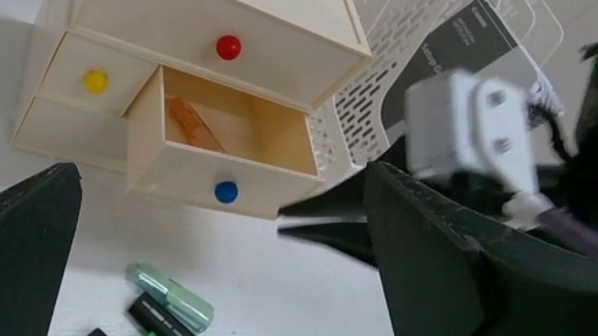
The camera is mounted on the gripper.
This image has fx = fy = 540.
Which of the blue knob at (225, 190) or the small red knob at (227, 45) leaves more empty space between itself and the bottom of the image?
the small red knob

Trimming the image from the top edge downward, which of the blue knob at (225, 190) or the small red knob at (227, 45) stays visible longer?
the blue knob

If this photo were printed as a transparency, would the drawer at (185, 165) appear on the left or right when viewed face-down?
right

